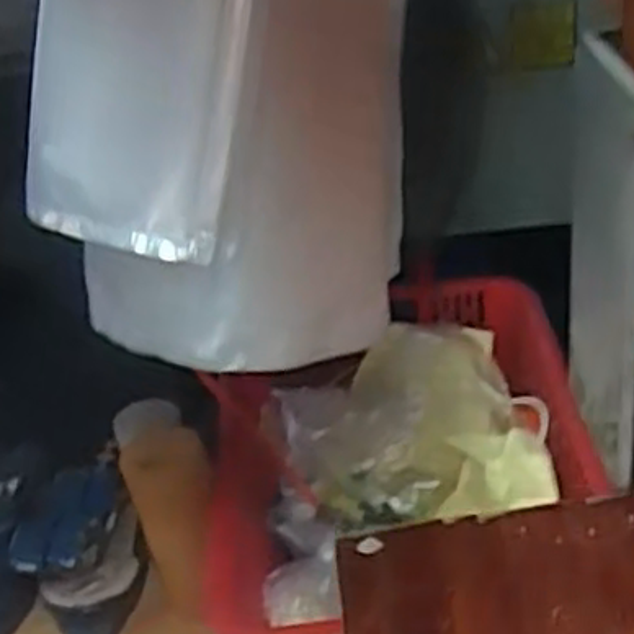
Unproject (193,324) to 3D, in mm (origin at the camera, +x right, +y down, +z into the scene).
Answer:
(-73, 5, 640)

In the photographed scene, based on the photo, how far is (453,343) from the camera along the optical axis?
116.8 centimetres

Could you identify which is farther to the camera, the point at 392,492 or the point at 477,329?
the point at 477,329

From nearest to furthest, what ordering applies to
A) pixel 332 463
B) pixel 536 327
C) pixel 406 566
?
1. pixel 406 566
2. pixel 332 463
3. pixel 536 327

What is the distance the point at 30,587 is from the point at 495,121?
29.91 inches

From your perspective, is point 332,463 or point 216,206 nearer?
point 216,206

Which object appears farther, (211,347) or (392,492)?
(392,492)

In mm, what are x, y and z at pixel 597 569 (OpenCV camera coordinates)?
(205, 184, 776)

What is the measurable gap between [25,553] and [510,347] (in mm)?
560

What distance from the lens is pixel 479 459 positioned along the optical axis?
3.351ft

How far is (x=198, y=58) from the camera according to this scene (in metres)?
0.590

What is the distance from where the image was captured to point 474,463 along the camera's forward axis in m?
1.033

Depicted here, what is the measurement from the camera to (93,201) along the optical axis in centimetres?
59.8

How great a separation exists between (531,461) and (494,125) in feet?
1.625

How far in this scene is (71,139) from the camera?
610 millimetres

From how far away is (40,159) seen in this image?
61.9 cm

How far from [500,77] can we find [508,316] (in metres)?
0.294

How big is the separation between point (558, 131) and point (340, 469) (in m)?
0.508

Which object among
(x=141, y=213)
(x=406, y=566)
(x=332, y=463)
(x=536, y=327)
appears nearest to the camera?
(x=141, y=213)

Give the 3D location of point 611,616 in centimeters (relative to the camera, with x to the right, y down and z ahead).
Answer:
(20.1, 20.4, 72.2)

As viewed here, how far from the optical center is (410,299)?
118.6 cm

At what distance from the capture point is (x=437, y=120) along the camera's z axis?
52.99 inches
